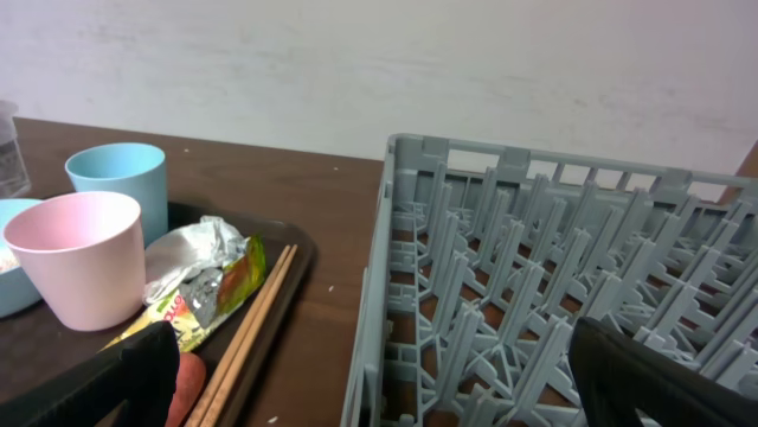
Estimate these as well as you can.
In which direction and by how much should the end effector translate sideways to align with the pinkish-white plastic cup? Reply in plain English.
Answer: I need to move sideways to line up with the pinkish-white plastic cup, and the move is 22.9 cm to the left.
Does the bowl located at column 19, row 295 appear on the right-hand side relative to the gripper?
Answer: no
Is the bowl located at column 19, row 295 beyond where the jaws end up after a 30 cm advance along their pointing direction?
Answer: no
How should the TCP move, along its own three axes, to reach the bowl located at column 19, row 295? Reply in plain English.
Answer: The fingertips will meet the bowl located at column 19, row 295 after a gripper-frame move of 25.6 cm to the left, 9.7 cm down and 15.0 cm forward.
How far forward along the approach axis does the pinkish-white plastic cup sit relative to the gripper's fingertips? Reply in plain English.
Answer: Measured along the approach axis, the fingertips are short of the pinkish-white plastic cup by 18.1 cm.
